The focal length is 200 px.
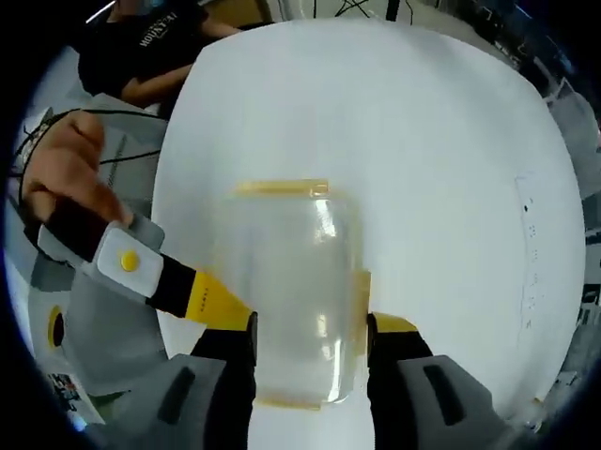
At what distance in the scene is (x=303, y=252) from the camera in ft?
0.653

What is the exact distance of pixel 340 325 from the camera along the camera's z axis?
18.6cm

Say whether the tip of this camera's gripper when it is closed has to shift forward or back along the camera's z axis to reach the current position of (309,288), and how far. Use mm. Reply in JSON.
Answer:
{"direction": "forward", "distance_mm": 66}

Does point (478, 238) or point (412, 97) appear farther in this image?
point (412, 97)

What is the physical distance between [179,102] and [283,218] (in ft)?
1.021

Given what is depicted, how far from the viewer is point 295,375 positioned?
0.182m

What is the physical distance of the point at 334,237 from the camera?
19.8 centimetres

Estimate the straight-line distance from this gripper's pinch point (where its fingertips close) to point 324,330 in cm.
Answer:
7.9

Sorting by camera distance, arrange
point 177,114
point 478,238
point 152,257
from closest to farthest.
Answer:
point 152,257 < point 478,238 < point 177,114

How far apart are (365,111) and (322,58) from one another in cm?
13.9

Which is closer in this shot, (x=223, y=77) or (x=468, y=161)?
(x=468, y=161)

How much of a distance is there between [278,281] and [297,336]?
63 mm

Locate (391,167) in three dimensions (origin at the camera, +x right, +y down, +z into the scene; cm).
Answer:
(9.3, -6.8, 20.2)

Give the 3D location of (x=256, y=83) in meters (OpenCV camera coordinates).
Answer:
(-0.078, -0.220, 0.238)

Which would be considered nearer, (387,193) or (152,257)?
(152,257)

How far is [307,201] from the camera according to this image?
0.674ft

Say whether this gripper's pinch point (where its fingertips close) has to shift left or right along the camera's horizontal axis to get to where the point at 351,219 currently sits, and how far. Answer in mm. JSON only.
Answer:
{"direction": "right", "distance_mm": 33}

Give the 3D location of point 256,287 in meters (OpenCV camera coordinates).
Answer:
(-0.054, 0.063, 0.199)

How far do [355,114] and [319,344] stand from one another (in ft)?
0.890

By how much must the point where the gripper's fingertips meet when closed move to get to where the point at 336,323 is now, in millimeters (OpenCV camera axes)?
(18, 44, 59)

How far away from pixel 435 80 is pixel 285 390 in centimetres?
51.4

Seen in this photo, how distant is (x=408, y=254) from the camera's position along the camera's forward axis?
18.8 cm

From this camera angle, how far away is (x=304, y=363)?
0.601ft

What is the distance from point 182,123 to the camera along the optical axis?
0.244 metres

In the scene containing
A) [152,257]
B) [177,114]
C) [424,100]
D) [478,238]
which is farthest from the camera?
[177,114]

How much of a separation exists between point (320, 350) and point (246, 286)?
0.106 m

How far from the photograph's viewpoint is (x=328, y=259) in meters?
0.196
